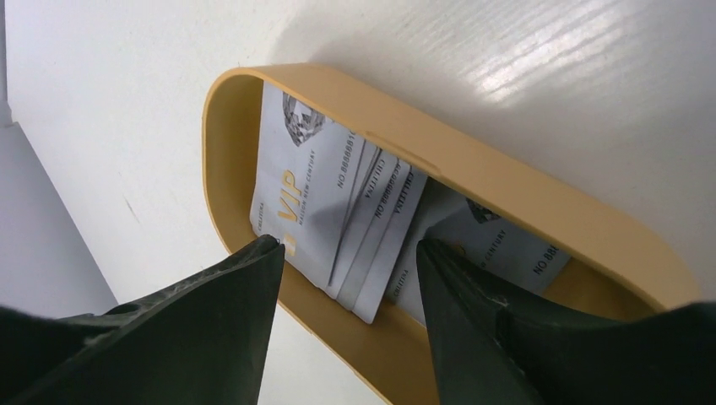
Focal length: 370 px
Query: What's the straight-line gap from fingertip to the silvery credit card at 309,148, in mm? A rough figure will do. Number only.
Result: 42
